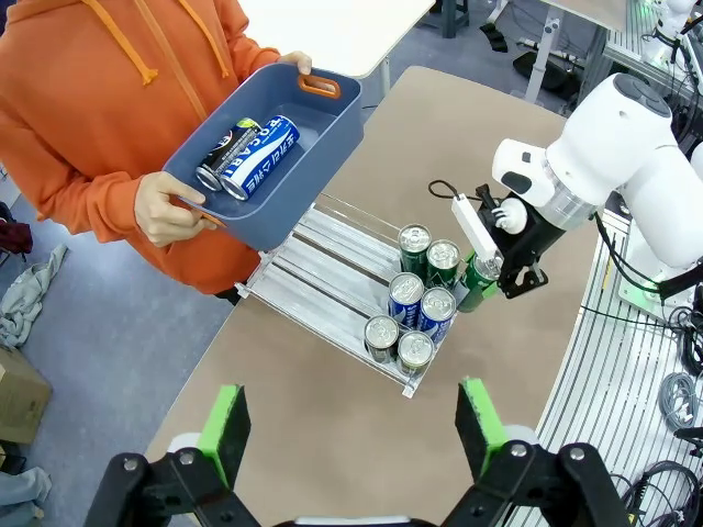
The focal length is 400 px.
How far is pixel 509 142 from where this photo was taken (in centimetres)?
41.1

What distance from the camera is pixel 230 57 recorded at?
0.619m

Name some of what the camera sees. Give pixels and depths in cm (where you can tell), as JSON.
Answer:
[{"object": "dark can", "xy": [225, 154], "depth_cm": 53.4}, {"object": "blue bin", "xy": [331, 122]}, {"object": "blue can", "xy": [265, 148], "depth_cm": 53.7}]

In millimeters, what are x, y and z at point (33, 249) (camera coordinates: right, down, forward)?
(-2117, -108, 2000)

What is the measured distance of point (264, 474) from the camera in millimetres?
604

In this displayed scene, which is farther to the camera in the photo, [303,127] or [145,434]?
[145,434]

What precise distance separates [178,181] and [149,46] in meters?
0.218

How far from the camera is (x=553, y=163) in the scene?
0.364 meters

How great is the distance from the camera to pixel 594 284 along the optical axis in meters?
0.832

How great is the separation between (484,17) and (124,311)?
3213mm

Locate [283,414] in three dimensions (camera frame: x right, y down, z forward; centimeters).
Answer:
(-12.1, 25.8, 64.8)

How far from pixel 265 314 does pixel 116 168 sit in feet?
1.231

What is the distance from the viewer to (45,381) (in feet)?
5.187

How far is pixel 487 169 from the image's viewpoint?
32.41 inches

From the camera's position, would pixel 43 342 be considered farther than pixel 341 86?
Yes

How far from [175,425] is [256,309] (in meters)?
0.278

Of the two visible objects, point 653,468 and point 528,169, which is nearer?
point 528,169

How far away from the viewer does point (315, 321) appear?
0.708m
